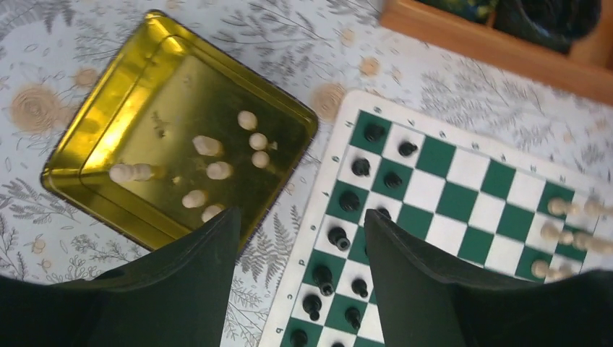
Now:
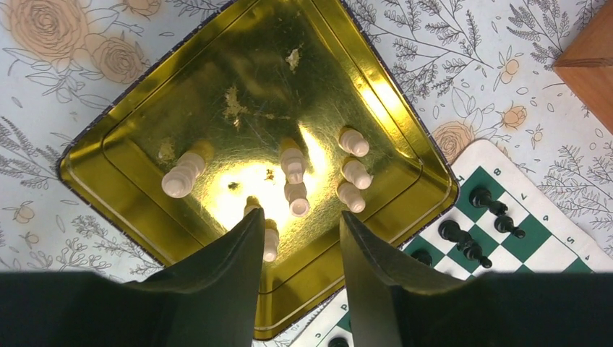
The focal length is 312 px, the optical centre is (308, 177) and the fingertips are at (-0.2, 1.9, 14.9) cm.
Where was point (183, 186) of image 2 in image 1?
[124, 173]
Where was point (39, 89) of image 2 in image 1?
[36, 152]
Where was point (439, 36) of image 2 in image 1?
[284, 33]
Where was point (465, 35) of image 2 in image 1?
[302, 26]
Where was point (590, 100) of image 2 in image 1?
[418, 36]
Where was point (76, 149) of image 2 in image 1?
[52, 167]
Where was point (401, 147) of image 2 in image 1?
[289, 114]
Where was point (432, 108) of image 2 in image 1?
[302, 81]
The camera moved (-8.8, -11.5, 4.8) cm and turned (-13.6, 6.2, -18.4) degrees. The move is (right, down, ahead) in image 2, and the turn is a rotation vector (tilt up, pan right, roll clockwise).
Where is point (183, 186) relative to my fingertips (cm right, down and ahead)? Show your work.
Same point in image 1: (124, 173)
Lens distortion: small
With the camera's turn undone = (124, 173) rotated by (13.6, -6.2, 18.4) degrees = (88, 22)
Disparity in y = 22 - 186 = -164 px
Pixels from centre = 22 - 177 = -155 px
Depth = (focal length * move down - pixels from centre * move ahead) / disparity = (312 * (-11.5) - (-155) * 4.8) / (-164) = (-3588 - (-744)) / (-164) = -2844 / (-164) = 17.3 cm
Right of the camera = (x - centre x) * depth / focal length = (183 - 308) * 17.3 / 312 = -6.9 cm
Down from the camera = (y - centre y) * depth / focal length = (186 - 177) * 17.3 / 312 = 0.5 cm
Offset = (right, down, depth) - fingertips = (-6.9, 0.5, 17.3) - (-0.2, 1.9, 14.9) = (-6.7, -1.4, 2.4) cm
If I closed now, would that point be between the fingertips? no
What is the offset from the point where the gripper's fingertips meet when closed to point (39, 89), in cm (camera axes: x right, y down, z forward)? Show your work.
Same point in image 1: (36, 152)
Lens distortion: small
With the camera's turn undone = (36, 152) rotated by (13.6, -6.2, 18.4) degrees = (-19, -43)
Disparity in y = -43 - 89 = -132 px
Pixels from centre = -43 - 177 = -220 px
Depth = (focal length * move down - pixels from centre * move ahead) / disparity = (312 * (-11.5) - (-220) * 4.8) / (-132) = (-3588 - (-1056)) / (-132) = -2532 / (-132) = 19.2 cm
Right of the camera ≈ -16.8 cm
Down from the camera ≈ -5.5 cm
Offset = (right, down, depth) - fingertips = (-16.8, -5.5, 19.2) - (-0.2, 1.9, 14.9) = (-16.6, -7.4, 4.3) cm
If I closed now, would that point be between the fingertips? no
